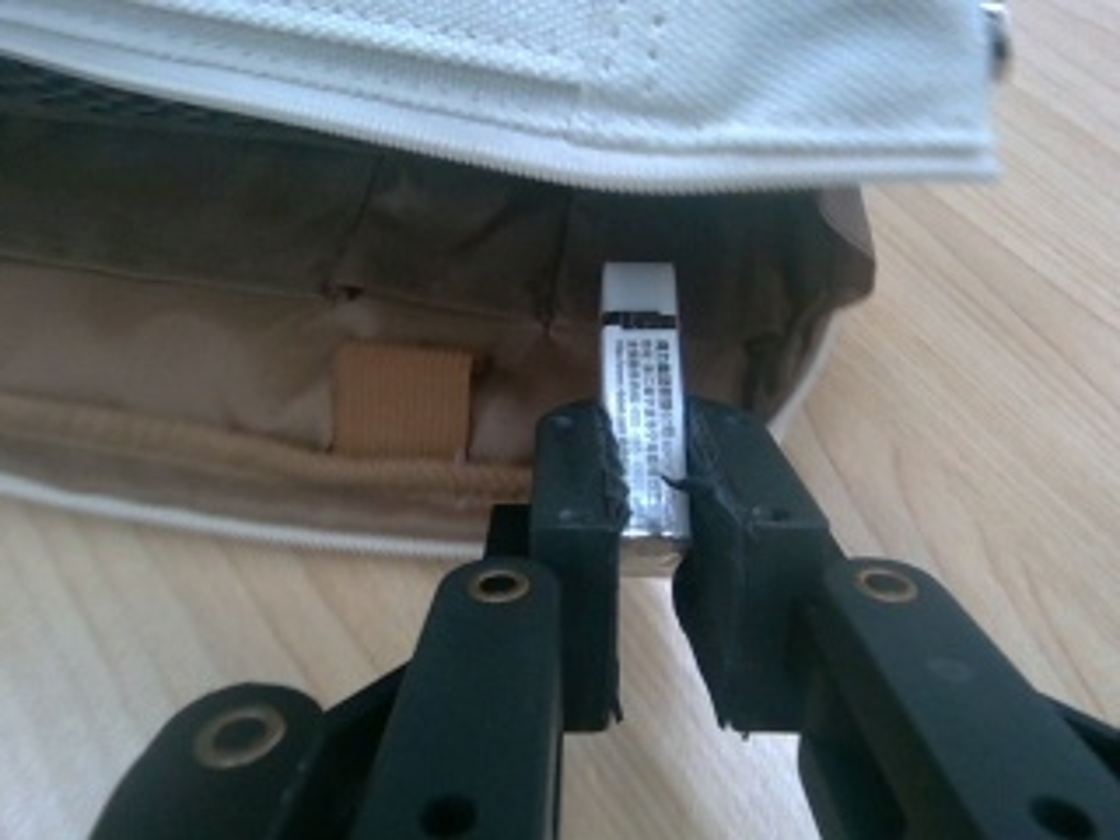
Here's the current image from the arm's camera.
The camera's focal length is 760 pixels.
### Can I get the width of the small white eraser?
10 millimetres

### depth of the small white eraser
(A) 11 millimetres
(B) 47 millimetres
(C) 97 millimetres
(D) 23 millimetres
C

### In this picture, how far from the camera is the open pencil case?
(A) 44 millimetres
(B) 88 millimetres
B

